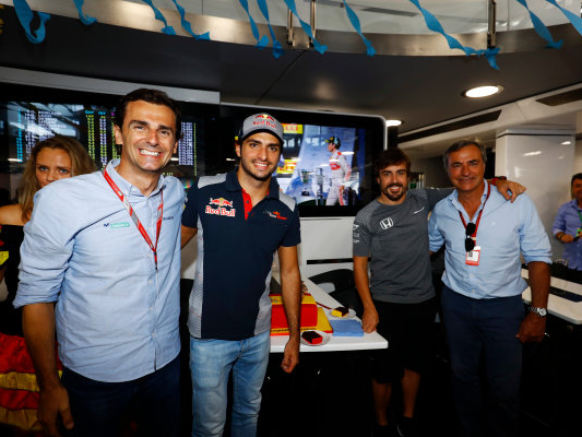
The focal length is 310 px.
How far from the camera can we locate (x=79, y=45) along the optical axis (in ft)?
7.54

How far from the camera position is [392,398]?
2.65m

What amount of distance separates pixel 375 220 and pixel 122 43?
220cm

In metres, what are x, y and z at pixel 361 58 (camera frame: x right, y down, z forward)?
(0.59, -1.33, 2.56)

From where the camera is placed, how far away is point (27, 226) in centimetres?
114

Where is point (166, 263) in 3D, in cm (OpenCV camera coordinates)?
(-54, 20, 135)

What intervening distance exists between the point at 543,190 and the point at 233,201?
17.6 feet

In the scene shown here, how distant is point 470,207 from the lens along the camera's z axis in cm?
205

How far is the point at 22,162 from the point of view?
8.22 feet

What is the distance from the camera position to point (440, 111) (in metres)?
4.56

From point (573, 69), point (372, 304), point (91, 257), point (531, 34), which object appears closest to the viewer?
point (91, 257)

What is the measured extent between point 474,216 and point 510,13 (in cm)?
180

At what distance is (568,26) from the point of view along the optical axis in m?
2.33

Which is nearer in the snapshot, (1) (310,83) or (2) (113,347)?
(2) (113,347)

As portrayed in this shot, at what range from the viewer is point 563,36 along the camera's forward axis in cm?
236

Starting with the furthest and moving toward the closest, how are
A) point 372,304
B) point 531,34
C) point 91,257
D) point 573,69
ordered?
point 573,69 → point 531,34 → point 372,304 → point 91,257

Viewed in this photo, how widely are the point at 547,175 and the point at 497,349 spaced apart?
4321 millimetres

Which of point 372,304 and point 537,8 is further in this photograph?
point 537,8

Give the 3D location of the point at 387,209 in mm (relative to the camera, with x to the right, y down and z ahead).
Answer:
(679, -64, 2160)

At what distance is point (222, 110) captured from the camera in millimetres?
2930

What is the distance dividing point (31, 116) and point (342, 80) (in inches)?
106

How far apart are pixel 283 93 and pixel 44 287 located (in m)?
3.04
